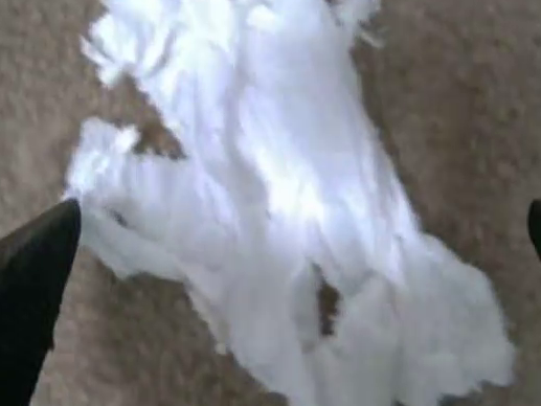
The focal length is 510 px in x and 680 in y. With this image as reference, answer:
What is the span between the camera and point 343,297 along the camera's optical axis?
117 mm

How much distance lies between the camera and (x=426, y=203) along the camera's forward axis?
124 millimetres

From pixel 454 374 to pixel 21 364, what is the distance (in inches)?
3.54

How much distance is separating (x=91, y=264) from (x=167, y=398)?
0.030 m

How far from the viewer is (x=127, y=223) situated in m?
0.119

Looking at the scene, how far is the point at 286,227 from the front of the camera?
11.7cm

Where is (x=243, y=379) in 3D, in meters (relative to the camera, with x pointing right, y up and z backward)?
(-0.007, -0.032, -0.123)

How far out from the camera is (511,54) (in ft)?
0.410

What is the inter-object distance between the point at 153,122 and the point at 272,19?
0.033 meters

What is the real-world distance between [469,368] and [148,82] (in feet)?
0.291

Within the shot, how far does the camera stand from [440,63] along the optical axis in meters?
0.124

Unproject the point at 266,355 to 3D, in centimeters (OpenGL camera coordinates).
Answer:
(-0.1, -2.6, -11.6)

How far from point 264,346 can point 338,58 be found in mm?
53

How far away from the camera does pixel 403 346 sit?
114 mm

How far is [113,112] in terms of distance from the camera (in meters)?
0.121

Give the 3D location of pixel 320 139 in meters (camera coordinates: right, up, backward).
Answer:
(0.011, 0.011, -0.116)

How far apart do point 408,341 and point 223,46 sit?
0.065m

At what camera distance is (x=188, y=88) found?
118 millimetres
